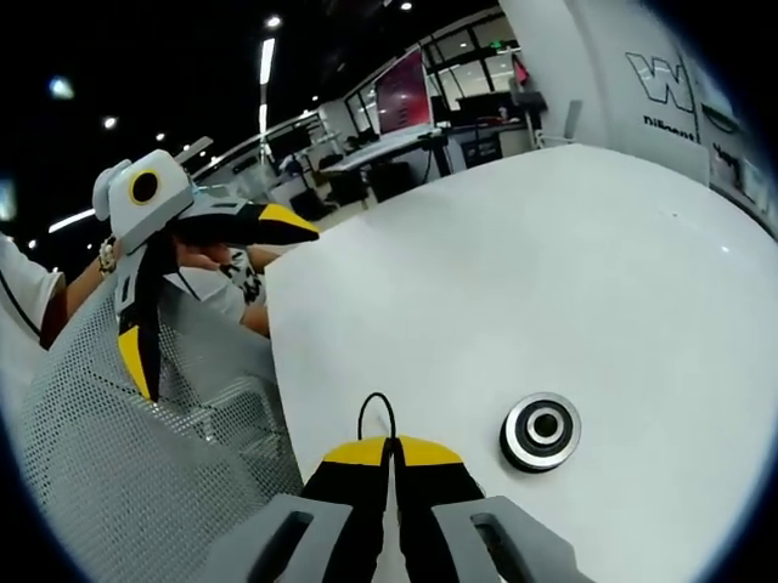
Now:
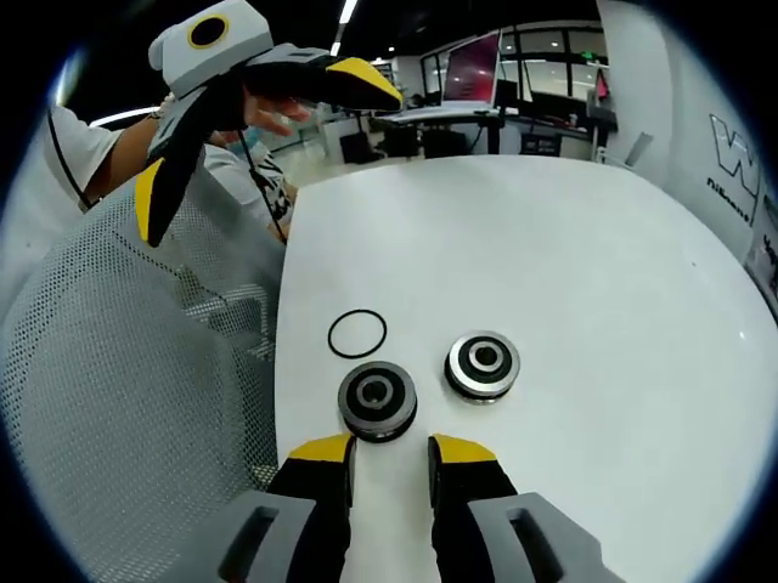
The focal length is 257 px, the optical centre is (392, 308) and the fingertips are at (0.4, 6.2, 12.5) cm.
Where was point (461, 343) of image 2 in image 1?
[515, 414]
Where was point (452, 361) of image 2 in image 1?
[509, 441]
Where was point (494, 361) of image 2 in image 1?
[554, 429]
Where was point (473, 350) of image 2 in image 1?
[531, 421]
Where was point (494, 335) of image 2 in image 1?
[547, 397]
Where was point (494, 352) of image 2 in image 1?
[553, 419]
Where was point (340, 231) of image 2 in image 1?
[322, 311]
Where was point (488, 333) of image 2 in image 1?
[537, 395]
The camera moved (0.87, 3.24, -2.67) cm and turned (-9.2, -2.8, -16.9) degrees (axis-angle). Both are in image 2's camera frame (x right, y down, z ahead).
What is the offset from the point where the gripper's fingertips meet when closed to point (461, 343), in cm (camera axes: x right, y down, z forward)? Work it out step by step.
Match in image 1: (515, 414)
Lens distortion: too large to triangulate
Depth ≈ 14.5 cm
Right of the camera = (x - centre x) * depth / focal length = (461 - 392) * 14.5 / 257 = 3.9 cm
Down from the camera = (y - centre y) * depth / focal length = (343 - 308) * 14.5 / 257 = 2.0 cm
Offset = (right, down, depth) - fingertips = (3.9, 2.0, 14.5) - (0.4, 6.2, 12.5) = (3.5, -4.2, 2.0) cm
Would closing now pinch that exact spot? no
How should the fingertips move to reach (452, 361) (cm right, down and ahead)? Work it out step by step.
Match in image 1: (509, 441)
Lens distortion: too large to triangulate
Depth ≈ 13.8 cm
Right of the camera = (x - centre x) * depth / focal length = (452 - 392) * 13.8 / 257 = 3.2 cm
Down from the camera = (y - centre y) * depth / focal length = (361 - 308) * 13.8 / 257 = 2.8 cm
Offset = (right, down, depth) - fingertips = (3.2, 2.8, 13.8) - (0.4, 6.2, 12.5) = (2.8, -3.4, 1.3) cm
Would closing now pinch that exact spot? no
